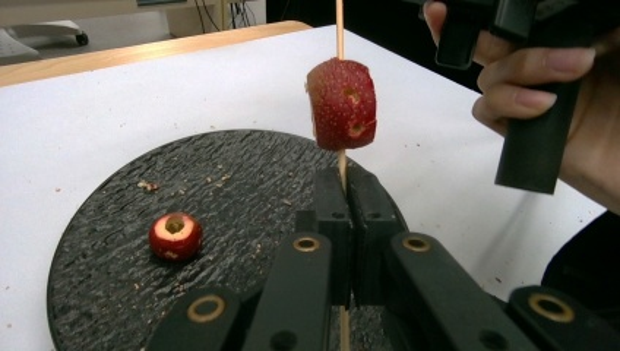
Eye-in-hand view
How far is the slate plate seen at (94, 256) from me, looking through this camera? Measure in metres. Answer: ~0.175 m.
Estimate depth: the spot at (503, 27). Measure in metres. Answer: ~0.116 m.
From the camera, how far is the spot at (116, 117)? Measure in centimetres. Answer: ~29.7 cm.
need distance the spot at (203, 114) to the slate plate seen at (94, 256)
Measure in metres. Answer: ~0.180 m.
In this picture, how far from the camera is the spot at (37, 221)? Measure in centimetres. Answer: ~20.6 cm.
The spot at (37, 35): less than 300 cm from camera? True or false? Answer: True.
